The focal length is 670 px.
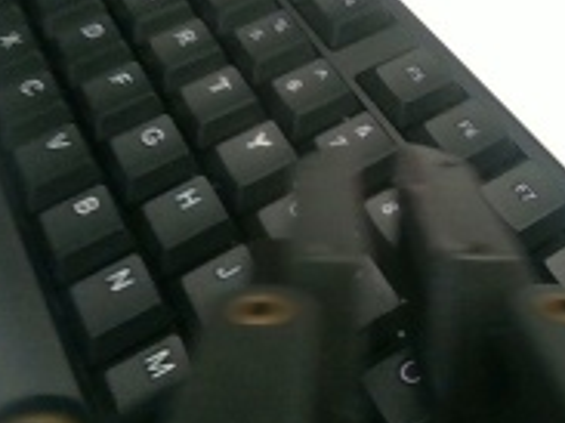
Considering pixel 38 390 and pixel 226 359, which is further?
pixel 38 390

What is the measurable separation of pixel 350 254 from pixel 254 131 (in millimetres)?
73

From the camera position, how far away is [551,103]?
17.2cm

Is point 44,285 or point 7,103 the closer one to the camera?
point 44,285

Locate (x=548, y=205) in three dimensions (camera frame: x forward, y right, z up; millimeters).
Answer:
(130, 52, 1)

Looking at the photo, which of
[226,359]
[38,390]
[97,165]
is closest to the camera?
[226,359]

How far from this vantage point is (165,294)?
13.3 centimetres

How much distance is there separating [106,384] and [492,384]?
0.072 m

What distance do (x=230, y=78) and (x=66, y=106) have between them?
0.039 metres

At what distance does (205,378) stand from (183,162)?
0.285 ft

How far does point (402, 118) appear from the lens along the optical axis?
0.148 m

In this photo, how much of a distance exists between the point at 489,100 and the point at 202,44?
6.9 centimetres

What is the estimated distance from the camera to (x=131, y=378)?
0.391ft

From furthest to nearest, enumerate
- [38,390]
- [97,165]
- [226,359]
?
[97,165] > [38,390] > [226,359]

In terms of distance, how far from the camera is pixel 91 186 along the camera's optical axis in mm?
146

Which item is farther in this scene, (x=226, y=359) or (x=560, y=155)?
(x=560, y=155)

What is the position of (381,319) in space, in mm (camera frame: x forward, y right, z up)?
(104, 15, -16)

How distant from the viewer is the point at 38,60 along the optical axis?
6.43 inches

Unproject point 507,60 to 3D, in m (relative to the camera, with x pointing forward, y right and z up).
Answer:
(0.180, 0.062, 0.042)

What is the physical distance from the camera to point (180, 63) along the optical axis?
0.517 ft

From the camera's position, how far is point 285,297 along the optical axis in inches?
2.86

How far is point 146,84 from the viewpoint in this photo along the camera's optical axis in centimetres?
15.6

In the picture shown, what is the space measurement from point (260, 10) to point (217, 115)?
37mm
